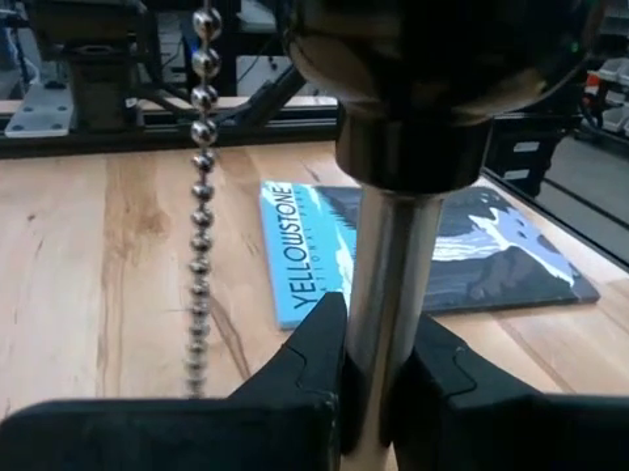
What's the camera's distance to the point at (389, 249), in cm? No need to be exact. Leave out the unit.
6
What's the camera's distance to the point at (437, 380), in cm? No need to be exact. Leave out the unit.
6
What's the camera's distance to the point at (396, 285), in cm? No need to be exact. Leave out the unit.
7
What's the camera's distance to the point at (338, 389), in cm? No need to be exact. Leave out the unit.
6
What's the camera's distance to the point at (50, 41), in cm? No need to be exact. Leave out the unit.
38
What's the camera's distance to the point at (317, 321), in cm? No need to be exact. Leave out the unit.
8
